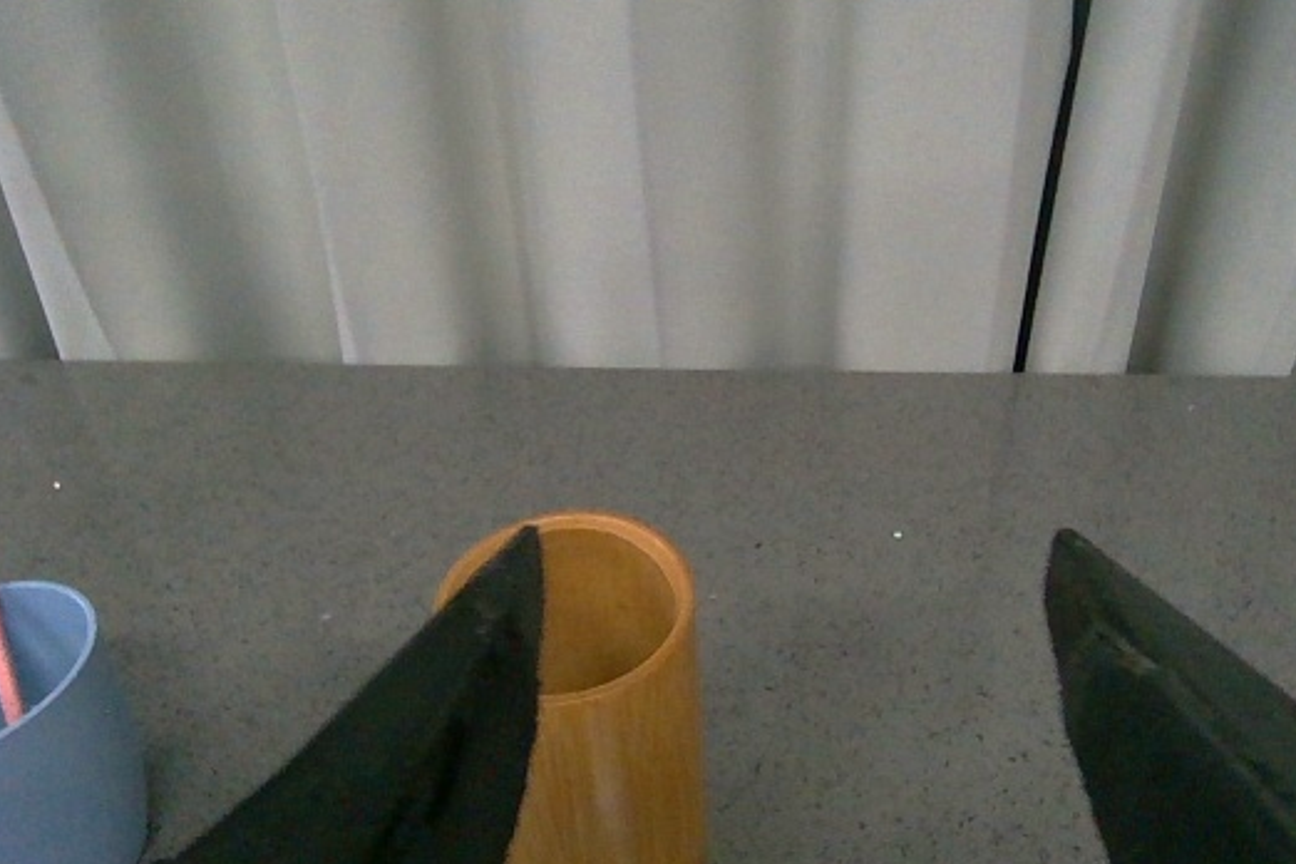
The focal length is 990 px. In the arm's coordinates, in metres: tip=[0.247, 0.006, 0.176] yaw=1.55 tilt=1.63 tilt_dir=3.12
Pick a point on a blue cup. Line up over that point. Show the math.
Blue cup: at (26, 818)
Going straight down, the gripper lands: below the picture
Offset right in the picture ≈ -0.223 m
Offset up in the picture ≈ 0.123 m
Picture right, in the arm's axes = (cos(yaw), sin(yaw)) = (cos(1.55), sin(1.55)) = (0.021, 1.000)
Picture up, in the arm's axes = (-sin(yaw), cos(yaw)) = (-1.000, 0.021)
Move = offset right × picture right + offset up × picture up = -0.223 × (0.021, 1.000) + 0.123 × (-1.000, 0.021) = (-0.128, -0.220) m
Target = tip + move = (0.247, 0.006) + (-0.128, -0.220) = (0.119, -0.214) m
Distance to move = √((-0.128)² + (-0.220)²) = 0.255 m
Lined up before the move (within 0.02 m)? 0.255 ≥ 0.02, so no
